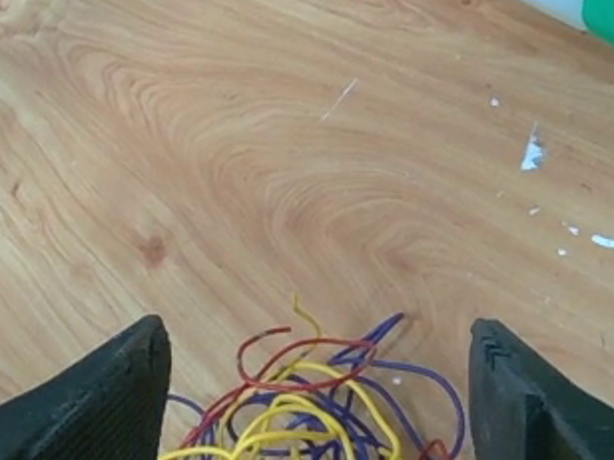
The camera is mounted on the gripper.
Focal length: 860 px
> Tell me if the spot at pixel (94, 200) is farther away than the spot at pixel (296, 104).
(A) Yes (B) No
A
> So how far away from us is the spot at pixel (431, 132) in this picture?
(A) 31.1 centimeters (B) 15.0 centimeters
A
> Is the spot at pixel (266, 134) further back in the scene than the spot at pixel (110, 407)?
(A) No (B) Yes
B
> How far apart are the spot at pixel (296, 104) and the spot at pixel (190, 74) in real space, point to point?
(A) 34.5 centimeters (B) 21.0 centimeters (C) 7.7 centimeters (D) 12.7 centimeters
C
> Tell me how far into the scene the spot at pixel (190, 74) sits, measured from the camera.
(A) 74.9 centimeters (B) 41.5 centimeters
B
